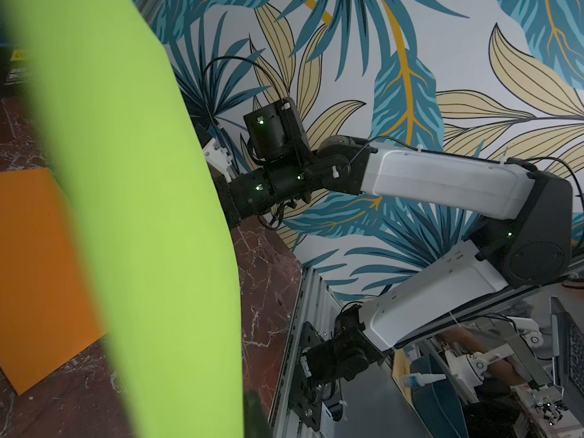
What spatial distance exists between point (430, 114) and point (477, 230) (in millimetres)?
316

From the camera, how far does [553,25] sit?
62.4 centimetres

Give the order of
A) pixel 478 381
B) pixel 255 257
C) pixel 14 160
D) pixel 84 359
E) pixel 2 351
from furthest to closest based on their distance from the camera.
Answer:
1. pixel 478 381
2. pixel 255 257
3. pixel 14 160
4. pixel 84 359
5. pixel 2 351

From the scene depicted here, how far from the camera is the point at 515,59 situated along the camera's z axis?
64.7 centimetres

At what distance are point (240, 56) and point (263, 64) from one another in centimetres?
5.9

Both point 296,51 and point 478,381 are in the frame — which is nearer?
point 296,51

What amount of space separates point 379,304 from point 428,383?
1.736ft

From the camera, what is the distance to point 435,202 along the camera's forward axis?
0.421 metres

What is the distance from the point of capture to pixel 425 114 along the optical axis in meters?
0.698

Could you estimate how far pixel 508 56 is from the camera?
647 millimetres

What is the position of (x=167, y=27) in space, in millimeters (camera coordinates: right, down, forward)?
(-306, -438, 708)

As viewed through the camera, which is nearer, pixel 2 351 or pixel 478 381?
pixel 2 351

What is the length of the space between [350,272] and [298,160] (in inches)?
20.05

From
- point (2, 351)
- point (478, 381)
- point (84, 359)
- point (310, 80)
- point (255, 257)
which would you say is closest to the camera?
point (2, 351)

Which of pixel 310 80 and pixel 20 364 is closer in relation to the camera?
pixel 20 364

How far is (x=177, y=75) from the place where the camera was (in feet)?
2.436

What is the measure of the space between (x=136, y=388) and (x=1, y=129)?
447mm

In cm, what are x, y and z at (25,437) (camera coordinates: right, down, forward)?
(-21.7, 16.7, 20.5)

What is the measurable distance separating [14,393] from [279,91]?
2.258 ft

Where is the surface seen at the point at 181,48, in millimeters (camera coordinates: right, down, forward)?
(-276, -393, 721)

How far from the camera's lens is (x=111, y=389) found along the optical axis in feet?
0.914

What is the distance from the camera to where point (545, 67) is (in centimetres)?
64.6

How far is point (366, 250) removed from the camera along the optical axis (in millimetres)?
831
